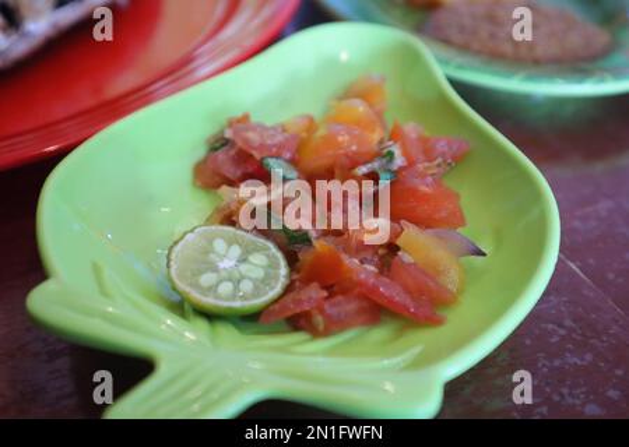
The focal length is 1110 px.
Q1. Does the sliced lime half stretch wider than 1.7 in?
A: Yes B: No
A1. B

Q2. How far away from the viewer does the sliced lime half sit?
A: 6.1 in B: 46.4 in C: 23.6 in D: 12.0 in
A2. D

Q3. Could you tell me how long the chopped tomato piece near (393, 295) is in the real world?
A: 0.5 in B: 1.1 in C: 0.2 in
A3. B

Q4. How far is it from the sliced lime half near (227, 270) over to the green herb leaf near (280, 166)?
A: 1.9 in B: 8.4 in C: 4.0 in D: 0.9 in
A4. A

